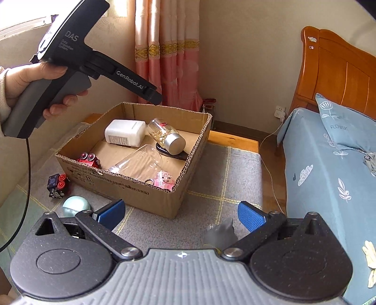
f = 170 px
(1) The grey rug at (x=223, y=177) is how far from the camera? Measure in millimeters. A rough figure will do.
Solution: Around 346 millimetres.
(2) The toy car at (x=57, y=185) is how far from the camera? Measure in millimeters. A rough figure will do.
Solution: Around 286 millimetres.
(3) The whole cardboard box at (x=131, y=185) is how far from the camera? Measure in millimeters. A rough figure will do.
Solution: Around 240 millimetres.
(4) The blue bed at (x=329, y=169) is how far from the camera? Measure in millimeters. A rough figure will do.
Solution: Around 514 millimetres.
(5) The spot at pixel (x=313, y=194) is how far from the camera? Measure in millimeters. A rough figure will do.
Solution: Around 545 millimetres.
